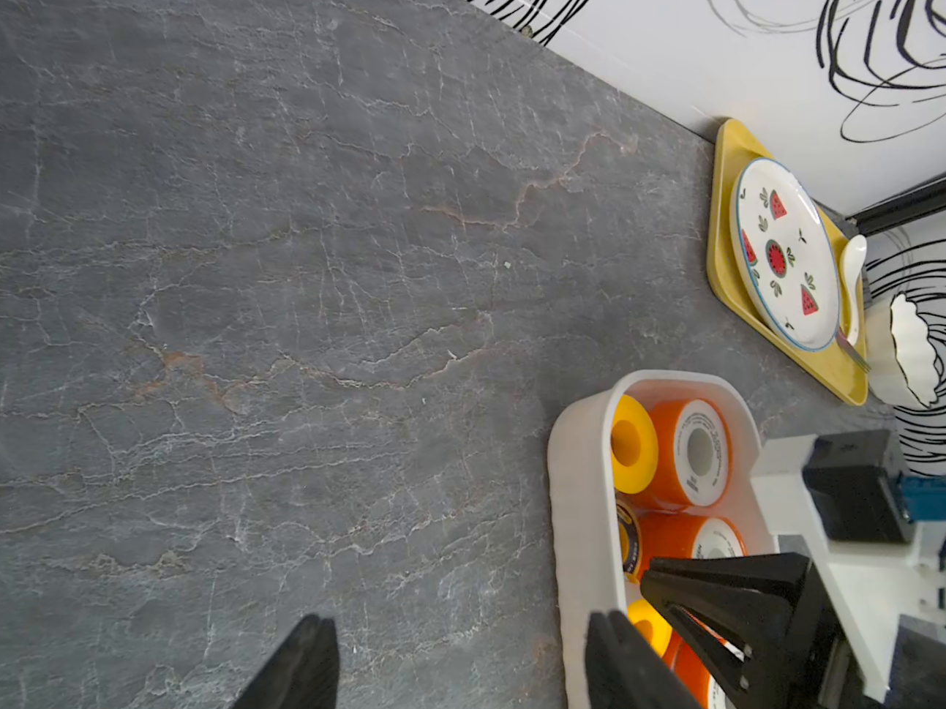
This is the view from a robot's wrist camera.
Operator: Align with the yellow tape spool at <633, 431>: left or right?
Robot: right
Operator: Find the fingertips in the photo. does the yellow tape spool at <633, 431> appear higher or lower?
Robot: Higher.
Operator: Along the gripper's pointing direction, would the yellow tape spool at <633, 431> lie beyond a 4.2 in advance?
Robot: Yes.
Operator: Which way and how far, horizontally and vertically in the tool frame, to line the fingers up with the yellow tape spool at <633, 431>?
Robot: Right 4.4 in, down 3.8 in.
